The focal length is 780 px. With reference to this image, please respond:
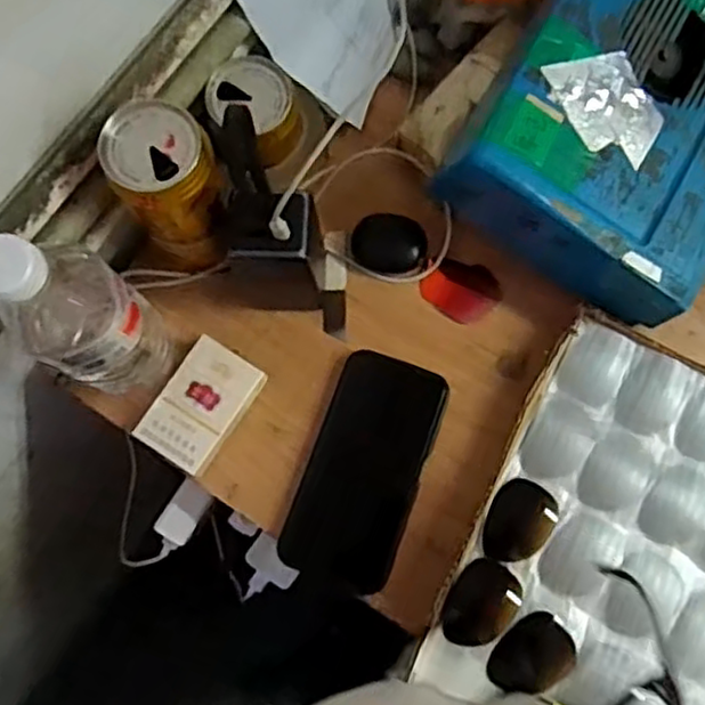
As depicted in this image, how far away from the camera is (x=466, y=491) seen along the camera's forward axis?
0.59 metres

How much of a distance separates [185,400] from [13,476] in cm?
25.1

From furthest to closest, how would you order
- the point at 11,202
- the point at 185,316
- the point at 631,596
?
the point at 185,316 → the point at 631,596 → the point at 11,202

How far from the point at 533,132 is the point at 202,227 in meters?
0.23

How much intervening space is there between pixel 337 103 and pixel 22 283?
33.1 centimetres

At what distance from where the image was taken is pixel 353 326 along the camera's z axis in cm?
61.5

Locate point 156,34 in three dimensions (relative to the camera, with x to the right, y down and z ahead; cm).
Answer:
(-12.7, -20.8, 50.8)

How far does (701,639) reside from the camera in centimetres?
54.2

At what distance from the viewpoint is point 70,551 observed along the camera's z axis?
1023mm

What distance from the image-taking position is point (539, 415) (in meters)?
0.58

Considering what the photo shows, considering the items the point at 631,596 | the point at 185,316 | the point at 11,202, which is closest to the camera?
the point at 11,202

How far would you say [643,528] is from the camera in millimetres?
558

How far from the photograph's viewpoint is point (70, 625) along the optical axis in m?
1.06

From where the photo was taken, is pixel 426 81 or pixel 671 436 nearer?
pixel 671 436

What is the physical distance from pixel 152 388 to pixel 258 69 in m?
0.25

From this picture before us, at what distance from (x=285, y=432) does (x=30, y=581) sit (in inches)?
21.48

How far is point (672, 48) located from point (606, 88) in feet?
0.26

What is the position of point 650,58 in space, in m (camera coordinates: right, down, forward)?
(0.214, -0.210, 0.534)

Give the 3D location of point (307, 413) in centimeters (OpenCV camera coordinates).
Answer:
(-3.3, 4.5, 60.6)

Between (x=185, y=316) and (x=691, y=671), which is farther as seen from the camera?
(x=185, y=316)

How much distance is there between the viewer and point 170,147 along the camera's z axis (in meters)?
0.47

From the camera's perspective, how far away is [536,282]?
614 mm
